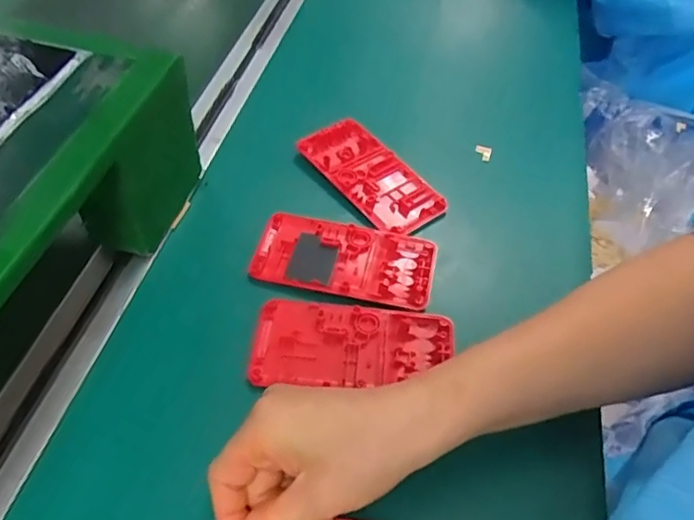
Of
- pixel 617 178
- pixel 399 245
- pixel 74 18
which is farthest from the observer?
pixel 617 178

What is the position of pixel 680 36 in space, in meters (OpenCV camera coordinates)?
(0.430, -0.288, 0.747)

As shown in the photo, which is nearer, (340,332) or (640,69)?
(340,332)

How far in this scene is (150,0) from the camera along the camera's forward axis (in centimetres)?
70.7

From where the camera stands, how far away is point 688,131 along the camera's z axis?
2.543 feet

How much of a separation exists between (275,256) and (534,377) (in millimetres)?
190

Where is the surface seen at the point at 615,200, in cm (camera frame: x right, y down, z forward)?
(36.0, -8.0, 77.7)

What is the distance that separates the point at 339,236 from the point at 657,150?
1.872 ft

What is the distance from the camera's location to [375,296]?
15.10 inches

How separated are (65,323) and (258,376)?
14.6 centimetres

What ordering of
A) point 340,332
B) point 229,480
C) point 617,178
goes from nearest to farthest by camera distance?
point 229,480 < point 340,332 < point 617,178

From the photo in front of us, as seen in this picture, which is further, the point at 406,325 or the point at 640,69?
the point at 640,69

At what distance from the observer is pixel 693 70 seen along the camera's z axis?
0.840 m

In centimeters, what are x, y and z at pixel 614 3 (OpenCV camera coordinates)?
(31.8, -30.6, 68.9)

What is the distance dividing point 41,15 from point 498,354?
2.300ft

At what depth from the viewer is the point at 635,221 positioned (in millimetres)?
745

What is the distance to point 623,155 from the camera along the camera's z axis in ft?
2.641

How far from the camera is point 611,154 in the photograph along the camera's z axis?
81.3 centimetres

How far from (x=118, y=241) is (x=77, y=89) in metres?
0.099

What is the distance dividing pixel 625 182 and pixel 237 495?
71.3 cm

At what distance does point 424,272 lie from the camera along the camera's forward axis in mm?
391

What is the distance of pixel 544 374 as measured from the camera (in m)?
0.278

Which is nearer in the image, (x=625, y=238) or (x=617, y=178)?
(x=625, y=238)
